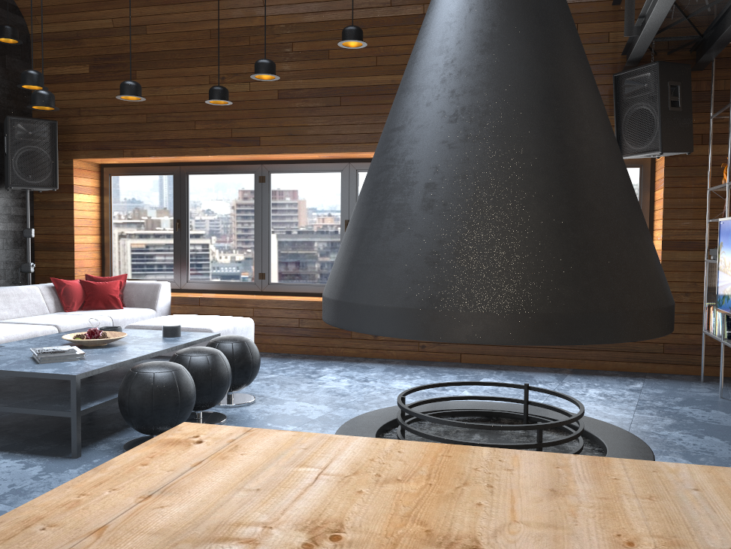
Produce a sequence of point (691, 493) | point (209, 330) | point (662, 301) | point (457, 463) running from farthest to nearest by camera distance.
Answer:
point (209, 330) > point (662, 301) > point (457, 463) > point (691, 493)

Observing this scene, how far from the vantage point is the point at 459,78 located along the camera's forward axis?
6.65ft

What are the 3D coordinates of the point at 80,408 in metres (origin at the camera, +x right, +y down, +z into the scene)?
(-1.46, 0.69, 3.43)

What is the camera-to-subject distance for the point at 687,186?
5624 millimetres

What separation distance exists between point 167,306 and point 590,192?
5566 millimetres

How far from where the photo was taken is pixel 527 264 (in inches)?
71.5

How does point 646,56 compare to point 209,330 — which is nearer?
point 209,330

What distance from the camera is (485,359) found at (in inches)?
241

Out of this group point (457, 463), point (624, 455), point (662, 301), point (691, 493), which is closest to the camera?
point (691, 493)

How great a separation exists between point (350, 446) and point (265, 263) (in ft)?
19.3

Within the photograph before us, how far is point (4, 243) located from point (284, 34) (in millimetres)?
3558

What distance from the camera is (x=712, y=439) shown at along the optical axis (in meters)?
3.82

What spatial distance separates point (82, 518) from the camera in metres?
0.96

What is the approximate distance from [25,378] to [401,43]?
421 cm

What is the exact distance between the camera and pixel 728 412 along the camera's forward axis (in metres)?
4.44

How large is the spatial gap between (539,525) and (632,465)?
0.35m

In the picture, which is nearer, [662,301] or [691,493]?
[691,493]

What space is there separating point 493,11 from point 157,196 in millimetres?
5985

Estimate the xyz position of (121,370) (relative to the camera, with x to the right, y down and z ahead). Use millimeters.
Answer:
(-1640, 643, 4487)

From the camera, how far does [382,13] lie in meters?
6.19

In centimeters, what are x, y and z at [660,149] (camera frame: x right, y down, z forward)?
(224, -95, 505)

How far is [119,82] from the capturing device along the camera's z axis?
6.92 m

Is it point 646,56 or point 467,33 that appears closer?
point 467,33
